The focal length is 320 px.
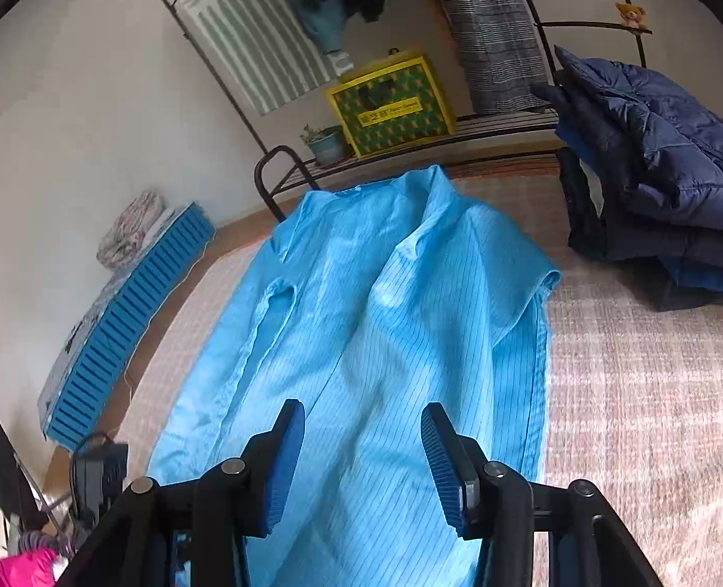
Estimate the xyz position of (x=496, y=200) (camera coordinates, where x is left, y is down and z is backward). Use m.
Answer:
(-0.186, -0.133, -0.397)

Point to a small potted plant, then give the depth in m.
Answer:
(324, 142), 0.985 m

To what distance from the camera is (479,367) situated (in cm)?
21.4

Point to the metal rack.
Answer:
[283, 173]

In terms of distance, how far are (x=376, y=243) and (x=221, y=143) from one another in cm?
150.1

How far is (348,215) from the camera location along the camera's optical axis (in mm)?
475

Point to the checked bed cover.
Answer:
(636,378)

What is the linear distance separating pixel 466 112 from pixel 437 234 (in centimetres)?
85.8

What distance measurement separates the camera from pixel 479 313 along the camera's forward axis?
0.792ft

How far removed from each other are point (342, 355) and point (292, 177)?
1.095 m

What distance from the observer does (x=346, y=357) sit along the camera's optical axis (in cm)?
30.6

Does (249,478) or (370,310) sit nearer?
(249,478)

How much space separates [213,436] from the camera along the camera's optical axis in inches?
12.17

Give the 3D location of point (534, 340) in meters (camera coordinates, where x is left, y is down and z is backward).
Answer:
(-0.140, 0.036, -0.226)

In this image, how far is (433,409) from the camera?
106 millimetres

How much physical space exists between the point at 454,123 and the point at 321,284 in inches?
28.60

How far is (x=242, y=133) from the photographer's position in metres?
1.386

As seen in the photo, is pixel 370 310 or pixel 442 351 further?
pixel 370 310

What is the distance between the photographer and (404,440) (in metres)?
0.213
